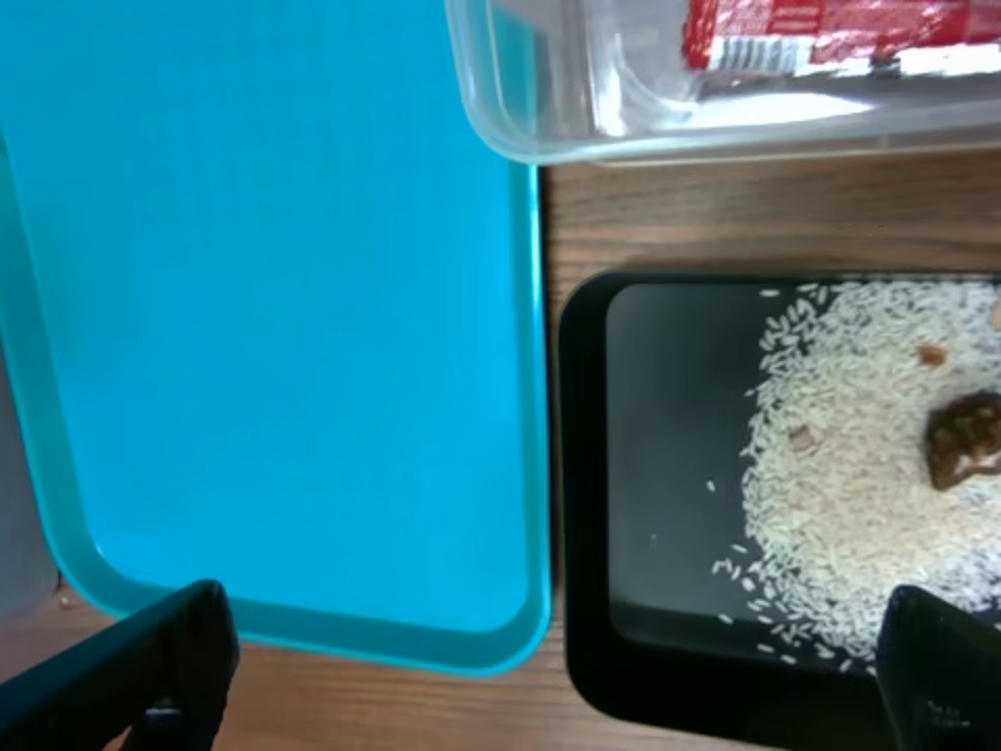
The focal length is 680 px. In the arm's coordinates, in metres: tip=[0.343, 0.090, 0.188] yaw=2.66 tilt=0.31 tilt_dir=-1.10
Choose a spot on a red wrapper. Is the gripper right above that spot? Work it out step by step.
Red wrapper: at (778, 38)
Where the gripper would land: (675, 346)
Error right in the picture ≈ 0.030 m
Error up in the picture ≈ 0.109 m
Picture right, in the arm's axes = (cos(yaw), sin(yaw)) = (cos(2.66), sin(2.66)) = (-0.886, 0.463)
Picture up, in the arm's axes = (-sin(yaw), cos(yaw)) = (-0.463, -0.886)
Move = error right × picture right + error up × picture up = 0.030 × (-0.886, 0.463) + 0.109 × (-0.463, -0.886) = (-0.077, -0.083) m
New position = tip + move = (0.343, 0.090) + (-0.077, -0.083) = (0.266, 0.007) m
Distance to move = √((-0.077)² + (-0.083)²) = 0.113 m
Lined up (within 0.02 m)? 0.113 ≥ 0.02, so no
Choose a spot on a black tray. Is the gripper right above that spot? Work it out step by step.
Black tray: at (657, 330)
Where the gripper would land: (675, 346)
Error right in the picture ≈ -0.008 m
Error up in the picture ≈ 0.006 m
Picture right, in the arm's axes = (cos(yaw), sin(yaw)) = (cos(2.66), sin(2.66)) = (-0.886, 0.463)
Picture up, in the arm's axes = (-sin(yaw), cos(yaw)) = (-0.463, -0.886)
Move = error right × picture right + error up × picture up = -0.008 × (-0.886, 0.463) + 0.006 × (-0.463, -0.886) = (0.004, -0.009) m
New position = tip + move = (0.343, 0.090) + (0.004, -0.009) = (0.347, 0.081) m
Distance to move = √(0.004² + (-0.009)²) = 0.010 m
Lined up (within 0.02 m)? 0.010 < 0.02, so yes
